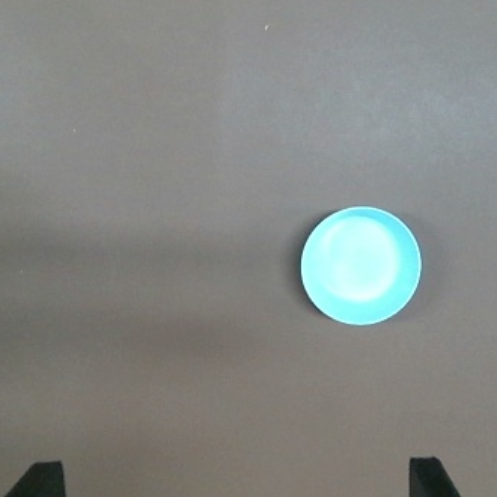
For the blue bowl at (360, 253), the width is 0.122 m.
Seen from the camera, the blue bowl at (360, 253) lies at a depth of 0.624 m.
